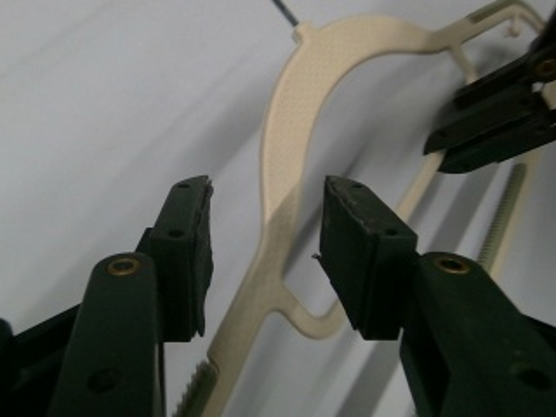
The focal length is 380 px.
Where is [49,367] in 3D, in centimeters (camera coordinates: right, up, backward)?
(-4.0, -2.8, -6.2)

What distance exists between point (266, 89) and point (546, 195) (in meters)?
0.18

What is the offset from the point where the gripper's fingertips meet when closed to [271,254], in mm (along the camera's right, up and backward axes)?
(-2, -13, -9)

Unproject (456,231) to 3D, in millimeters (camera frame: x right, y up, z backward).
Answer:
(94, -13, -210)

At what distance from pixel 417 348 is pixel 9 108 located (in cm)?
18.8

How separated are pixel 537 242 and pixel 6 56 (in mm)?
298

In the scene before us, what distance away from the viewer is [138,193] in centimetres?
16.5

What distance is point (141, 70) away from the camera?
190mm

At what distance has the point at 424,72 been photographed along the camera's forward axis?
25.4 centimetres

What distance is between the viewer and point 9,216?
5.69 inches

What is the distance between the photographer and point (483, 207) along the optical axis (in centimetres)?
22.3

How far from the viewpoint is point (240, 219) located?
17.5cm

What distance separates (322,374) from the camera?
0.16 meters

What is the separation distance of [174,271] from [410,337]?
0.165 ft

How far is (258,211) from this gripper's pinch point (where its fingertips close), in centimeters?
6.8

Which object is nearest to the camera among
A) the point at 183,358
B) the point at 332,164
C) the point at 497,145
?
the point at 183,358

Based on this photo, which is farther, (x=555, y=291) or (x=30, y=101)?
(x=555, y=291)

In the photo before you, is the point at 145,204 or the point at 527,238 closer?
the point at 145,204

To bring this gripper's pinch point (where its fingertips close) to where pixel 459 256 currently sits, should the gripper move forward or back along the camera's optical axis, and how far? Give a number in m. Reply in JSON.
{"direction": "back", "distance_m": 0.031}

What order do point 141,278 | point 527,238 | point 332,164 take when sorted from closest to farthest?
1. point 141,278
2. point 332,164
3. point 527,238

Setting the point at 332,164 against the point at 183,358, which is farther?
the point at 332,164

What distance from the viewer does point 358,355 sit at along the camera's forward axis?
16.8 centimetres

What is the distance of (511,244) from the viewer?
0.718ft

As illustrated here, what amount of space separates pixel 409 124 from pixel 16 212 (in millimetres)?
210

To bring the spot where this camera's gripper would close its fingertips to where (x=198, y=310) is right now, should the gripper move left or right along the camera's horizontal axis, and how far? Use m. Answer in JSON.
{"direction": "left", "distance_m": 0.017}

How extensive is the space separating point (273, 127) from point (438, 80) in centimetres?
19.0

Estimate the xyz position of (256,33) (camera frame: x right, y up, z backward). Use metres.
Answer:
(-0.013, 0.104, -0.224)
